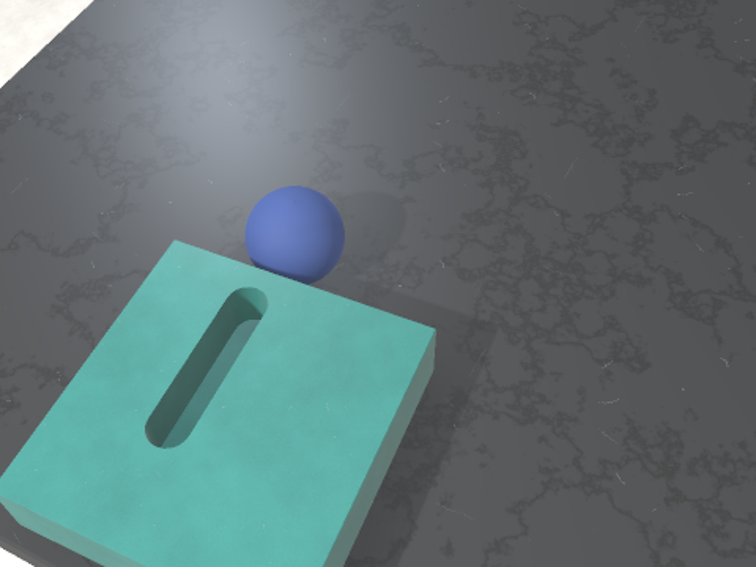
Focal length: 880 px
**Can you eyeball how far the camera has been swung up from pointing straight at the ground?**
37 deg

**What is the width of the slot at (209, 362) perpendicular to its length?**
1.1 in

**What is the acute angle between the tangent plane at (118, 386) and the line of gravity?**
90 deg

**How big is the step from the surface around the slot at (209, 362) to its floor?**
1.4 in

